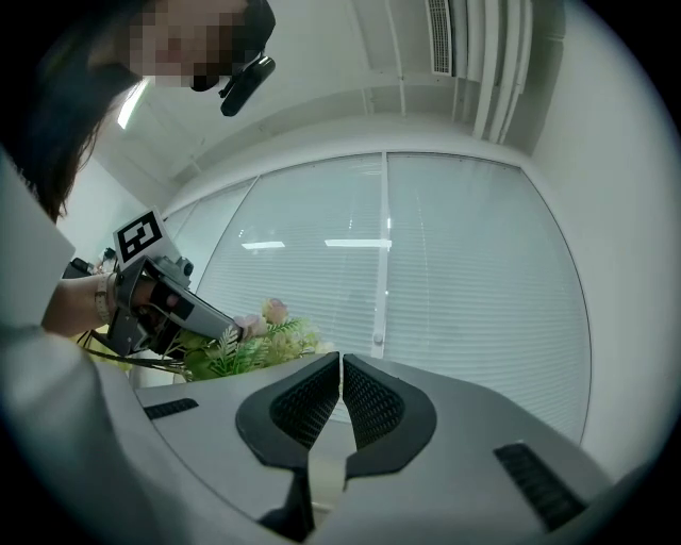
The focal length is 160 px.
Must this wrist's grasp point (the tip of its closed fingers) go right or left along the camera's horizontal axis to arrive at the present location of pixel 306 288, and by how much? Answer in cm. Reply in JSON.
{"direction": "left", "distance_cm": 13.7}

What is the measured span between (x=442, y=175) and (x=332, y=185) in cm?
69.7

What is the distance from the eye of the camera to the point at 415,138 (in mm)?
1099

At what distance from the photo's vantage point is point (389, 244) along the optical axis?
25.90 inches

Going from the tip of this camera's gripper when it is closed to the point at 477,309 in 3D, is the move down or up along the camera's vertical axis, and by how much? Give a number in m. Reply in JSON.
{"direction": "down", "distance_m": 0.085}

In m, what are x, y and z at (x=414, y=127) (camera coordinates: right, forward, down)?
(0.744, 1.243, -1.476)

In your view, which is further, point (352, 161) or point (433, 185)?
point (352, 161)

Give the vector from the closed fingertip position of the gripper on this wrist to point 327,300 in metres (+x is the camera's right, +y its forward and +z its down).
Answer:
(-0.050, 0.501, 0.063)

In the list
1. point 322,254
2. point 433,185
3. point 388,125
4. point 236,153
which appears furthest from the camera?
point 236,153

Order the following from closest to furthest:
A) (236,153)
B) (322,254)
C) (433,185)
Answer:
1. (322,254)
2. (433,185)
3. (236,153)

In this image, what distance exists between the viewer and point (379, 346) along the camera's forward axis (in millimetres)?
488

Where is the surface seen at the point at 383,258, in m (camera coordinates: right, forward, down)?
(0.167, 0.634, -0.050)

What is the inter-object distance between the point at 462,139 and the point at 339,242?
5.163 ft

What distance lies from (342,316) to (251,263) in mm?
566

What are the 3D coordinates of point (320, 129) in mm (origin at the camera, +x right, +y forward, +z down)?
(-268, 1628, -1776)

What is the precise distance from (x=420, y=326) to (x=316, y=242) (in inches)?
22.35

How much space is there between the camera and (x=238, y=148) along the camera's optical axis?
6.419 feet

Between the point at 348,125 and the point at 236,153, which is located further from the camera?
the point at 236,153

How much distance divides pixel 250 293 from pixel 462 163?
1554 mm

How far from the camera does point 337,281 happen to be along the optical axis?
0.635m

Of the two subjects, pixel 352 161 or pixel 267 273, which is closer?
pixel 267 273

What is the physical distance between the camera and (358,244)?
2.286 feet

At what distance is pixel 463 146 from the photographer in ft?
3.151

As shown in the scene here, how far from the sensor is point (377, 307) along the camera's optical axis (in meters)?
0.552

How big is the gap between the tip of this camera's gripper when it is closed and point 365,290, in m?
0.498

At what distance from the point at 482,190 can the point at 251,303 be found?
4.562 feet

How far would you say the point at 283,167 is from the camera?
123.9 centimetres
